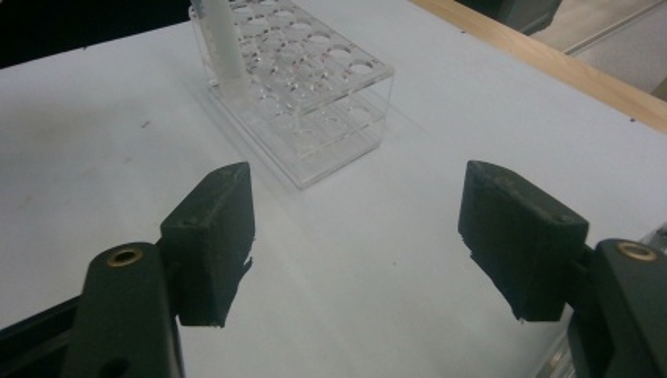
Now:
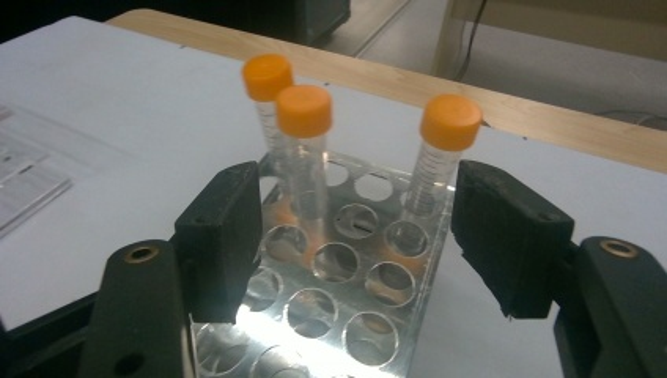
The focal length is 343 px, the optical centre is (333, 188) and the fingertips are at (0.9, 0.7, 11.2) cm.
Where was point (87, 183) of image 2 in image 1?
[390, 148]
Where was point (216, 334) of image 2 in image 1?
out of view
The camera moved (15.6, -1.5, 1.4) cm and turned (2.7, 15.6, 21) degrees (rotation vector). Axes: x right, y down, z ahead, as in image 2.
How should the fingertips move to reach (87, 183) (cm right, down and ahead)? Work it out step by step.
In image 1: (390, 148)
Lens distortion: small
With the camera's turn undone = (390, 148) rotated by (-2.7, -15.6, -21) degrees = (283, 163)
Shift in x = 283 - 87 = 196 px
Pixels from centre = 283 - 333 = -50 px
Depth = (focal length * move right - pixels from centre * move ahead) / shift = (343 * 15.6 - (-50) * 1.4) / 196 = (5350.8 - (-70)) / 196 = 5420.8 / 196 = 27.7 cm
Right of the camera: about -20.1 cm
Down from the camera: about -0.4 cm
Offset = (right, down, depth) - fingertips = (-20.1, -0.4, 27.7) - (0.9, 0.7, 11.2) = (-21.0, -1.1, 16.5) cm
Between the fingers? no
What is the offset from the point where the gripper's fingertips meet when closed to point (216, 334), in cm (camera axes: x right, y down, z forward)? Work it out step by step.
In image 1: out of view, so can't triangulate
Depth: about 10.5 cm
Right of the camera = (x - centre x) * depth / focal length = (216 - 333) * 10.5 / 343 = -3.6 cm
Down from the camera = (y - centre y) * depth / focal length = (334 - 188) * 10.5 / 343 = 4.5 cm
Offset = (right, down, depth) - fingertips = (-3.6, 4.5, 10.5) - (0.9, 0.7, 11.2) = (-4.5, 3.8, -0.7) cm
Between the fingers? no
